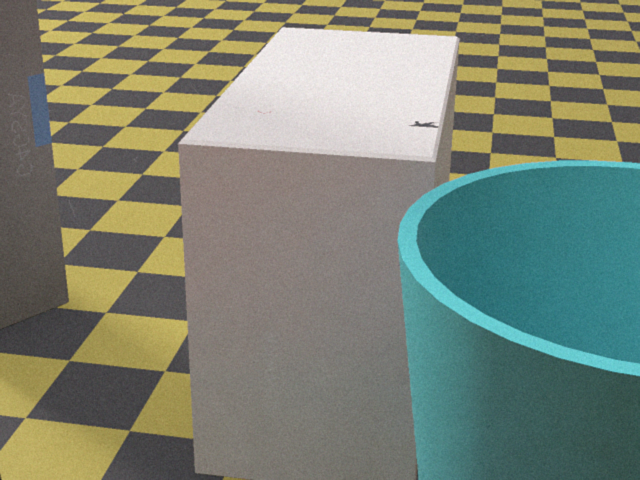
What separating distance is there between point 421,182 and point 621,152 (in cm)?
29.6

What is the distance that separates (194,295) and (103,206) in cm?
19.1

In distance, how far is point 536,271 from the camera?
0.199 meters

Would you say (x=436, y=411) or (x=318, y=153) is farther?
(x=318, y=153)

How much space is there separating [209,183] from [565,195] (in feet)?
0.253

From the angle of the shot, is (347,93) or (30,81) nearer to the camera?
(347,93)

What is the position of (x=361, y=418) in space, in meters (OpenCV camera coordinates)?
(0.010, 0.043, 0.240)

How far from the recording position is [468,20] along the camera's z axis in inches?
28.75

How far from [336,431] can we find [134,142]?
10.82 inches

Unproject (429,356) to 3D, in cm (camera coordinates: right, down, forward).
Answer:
(1.7, 1.8, 15.3)

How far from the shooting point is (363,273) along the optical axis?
0.224m

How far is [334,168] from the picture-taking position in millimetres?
214

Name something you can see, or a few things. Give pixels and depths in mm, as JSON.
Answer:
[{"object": "box", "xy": [310, 253], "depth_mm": 224}]

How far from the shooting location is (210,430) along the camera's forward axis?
0.250m

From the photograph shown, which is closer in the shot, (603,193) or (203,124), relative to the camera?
(603,193)

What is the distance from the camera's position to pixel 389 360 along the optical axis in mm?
232

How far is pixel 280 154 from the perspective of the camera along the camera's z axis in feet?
0.706

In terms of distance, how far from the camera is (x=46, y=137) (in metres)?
0.311
